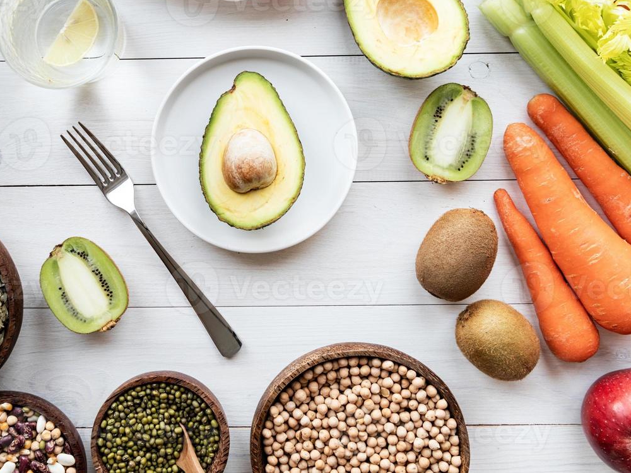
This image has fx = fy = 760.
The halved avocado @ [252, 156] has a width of 6.9 cm.
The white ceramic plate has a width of 14.4 cm.
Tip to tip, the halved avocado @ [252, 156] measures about 10.5 cm.
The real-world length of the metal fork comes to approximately 20.0 cm.
